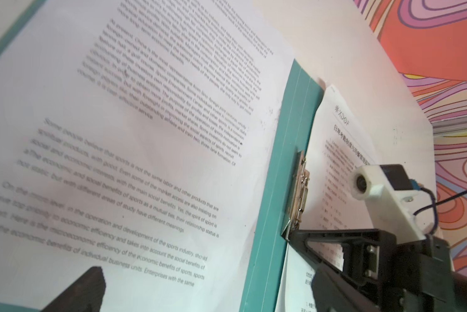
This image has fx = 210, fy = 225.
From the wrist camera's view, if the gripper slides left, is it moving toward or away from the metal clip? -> away from
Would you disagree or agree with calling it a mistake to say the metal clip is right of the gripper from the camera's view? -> disagree
